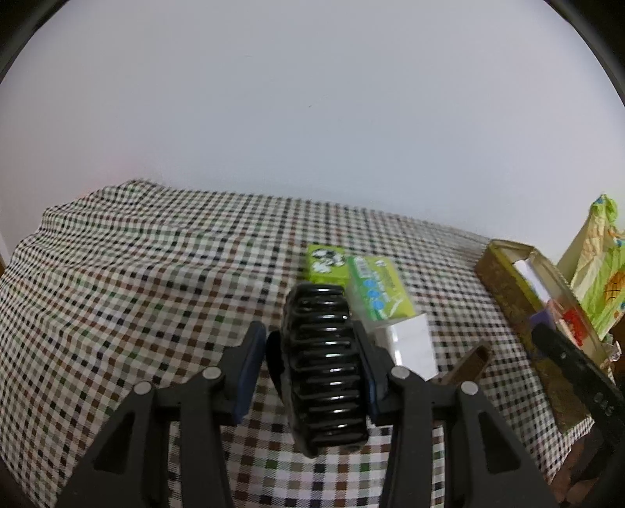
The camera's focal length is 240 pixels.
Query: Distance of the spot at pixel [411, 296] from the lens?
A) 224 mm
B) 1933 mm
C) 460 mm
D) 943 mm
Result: A
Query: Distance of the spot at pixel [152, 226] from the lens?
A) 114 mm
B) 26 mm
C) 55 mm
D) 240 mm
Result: D
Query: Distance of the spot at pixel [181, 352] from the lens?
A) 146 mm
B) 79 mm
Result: A
